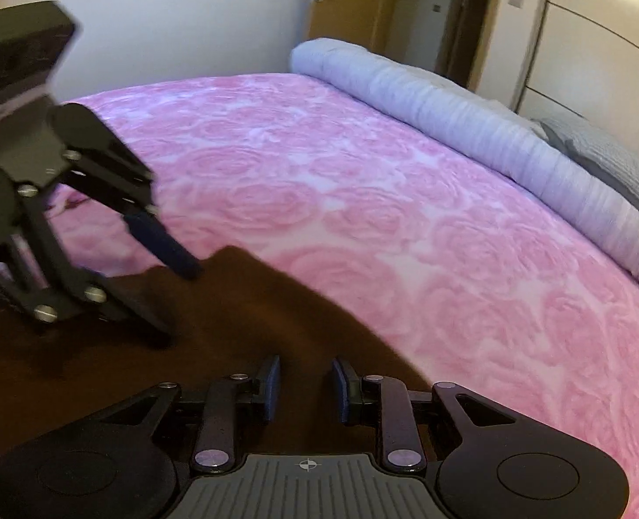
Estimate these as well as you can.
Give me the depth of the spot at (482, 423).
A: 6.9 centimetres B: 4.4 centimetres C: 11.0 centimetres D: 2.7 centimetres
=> A
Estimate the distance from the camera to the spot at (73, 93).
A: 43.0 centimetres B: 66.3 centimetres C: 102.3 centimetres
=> C
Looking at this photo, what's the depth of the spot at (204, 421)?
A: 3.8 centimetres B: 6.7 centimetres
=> B
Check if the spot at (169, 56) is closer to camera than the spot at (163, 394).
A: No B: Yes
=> A
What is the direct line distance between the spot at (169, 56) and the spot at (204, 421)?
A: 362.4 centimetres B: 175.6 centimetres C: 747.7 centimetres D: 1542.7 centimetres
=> B
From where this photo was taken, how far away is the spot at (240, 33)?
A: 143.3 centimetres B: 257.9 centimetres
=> A
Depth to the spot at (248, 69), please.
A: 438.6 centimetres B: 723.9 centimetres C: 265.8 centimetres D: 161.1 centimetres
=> D
